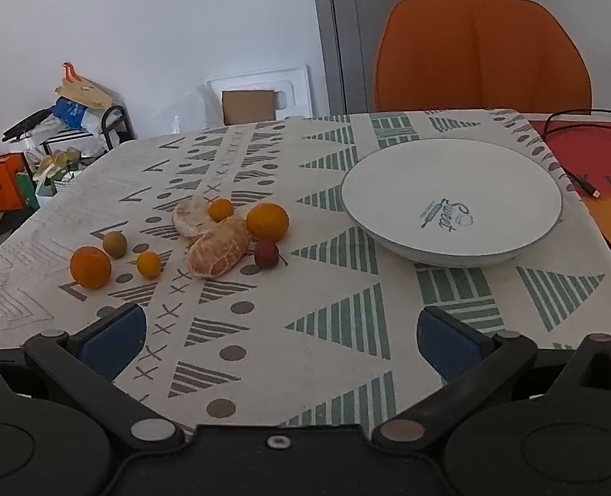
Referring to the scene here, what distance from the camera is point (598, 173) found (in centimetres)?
42.0

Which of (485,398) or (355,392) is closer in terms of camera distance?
(485,398)

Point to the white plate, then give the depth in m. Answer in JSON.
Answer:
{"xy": [453, 200], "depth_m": 0.399}

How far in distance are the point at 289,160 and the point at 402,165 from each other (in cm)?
15.4

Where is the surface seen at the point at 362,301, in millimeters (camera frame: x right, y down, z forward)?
(43, 40, 318)

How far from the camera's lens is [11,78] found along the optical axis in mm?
1797

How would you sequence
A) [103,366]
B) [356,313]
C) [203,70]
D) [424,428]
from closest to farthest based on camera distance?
[424,428]
[103,366]
[356,313]
[203,70]

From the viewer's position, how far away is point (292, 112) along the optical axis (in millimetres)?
1799

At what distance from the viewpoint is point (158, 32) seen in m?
1.65

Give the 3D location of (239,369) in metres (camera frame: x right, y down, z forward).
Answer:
(-0.044, 0.083, 0.279)

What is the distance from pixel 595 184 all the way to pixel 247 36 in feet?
5.24

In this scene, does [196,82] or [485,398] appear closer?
[485,398]

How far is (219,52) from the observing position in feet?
5.54

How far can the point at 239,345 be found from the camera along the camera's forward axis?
11.70 inches

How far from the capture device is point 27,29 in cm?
163.2

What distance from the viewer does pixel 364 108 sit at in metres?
1.77

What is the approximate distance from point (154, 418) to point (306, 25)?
179.4 centimetres

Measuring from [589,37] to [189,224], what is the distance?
4.191 ft
